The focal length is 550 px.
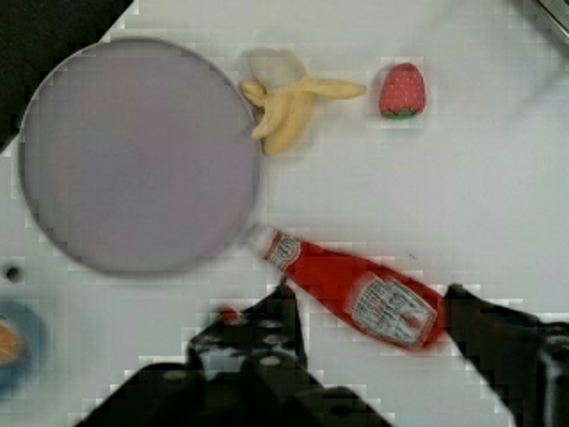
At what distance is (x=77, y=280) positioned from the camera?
569 mm

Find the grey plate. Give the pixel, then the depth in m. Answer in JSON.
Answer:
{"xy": [139, 153], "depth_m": 0.562}

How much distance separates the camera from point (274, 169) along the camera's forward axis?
1.915ft

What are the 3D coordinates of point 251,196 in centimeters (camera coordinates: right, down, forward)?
(-3.4, -1.7, 57.3)

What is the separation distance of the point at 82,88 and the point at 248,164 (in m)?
0.184

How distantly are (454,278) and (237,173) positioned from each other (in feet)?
0.852

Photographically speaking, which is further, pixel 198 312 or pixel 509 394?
pixel 198 312

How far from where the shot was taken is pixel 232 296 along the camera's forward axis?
1.907 ft

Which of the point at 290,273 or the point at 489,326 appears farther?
the point at 290,273

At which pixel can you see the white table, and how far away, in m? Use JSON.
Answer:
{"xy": [505, 205], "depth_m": 0.608}

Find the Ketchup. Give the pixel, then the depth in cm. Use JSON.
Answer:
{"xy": [354, 298], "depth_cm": 56.2}

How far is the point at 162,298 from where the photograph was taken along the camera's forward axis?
0.576 meters

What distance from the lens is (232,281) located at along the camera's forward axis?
1.907ft

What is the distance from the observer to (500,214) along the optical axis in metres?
0.607

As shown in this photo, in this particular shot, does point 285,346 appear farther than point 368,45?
No

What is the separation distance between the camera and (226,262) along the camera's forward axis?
1.905ft

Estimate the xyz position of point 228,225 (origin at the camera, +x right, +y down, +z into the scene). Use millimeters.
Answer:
(-59, 12, 574)

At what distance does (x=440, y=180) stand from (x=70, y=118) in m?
0.393

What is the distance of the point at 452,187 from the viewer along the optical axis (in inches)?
23.74

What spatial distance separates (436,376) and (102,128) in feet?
1.434
